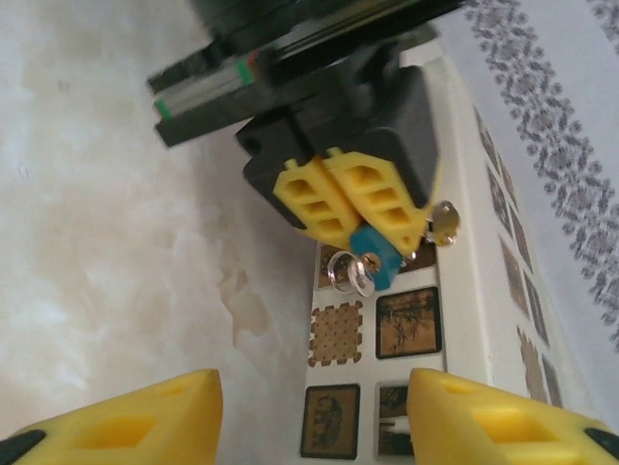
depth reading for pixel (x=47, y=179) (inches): 7.5
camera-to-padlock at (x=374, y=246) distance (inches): 5.9
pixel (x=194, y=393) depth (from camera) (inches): 3.0
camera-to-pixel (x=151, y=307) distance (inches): 7.8
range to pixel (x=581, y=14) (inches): 19.8
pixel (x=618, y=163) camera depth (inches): 18.6
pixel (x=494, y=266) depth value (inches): 7.2
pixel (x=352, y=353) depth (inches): 6.9
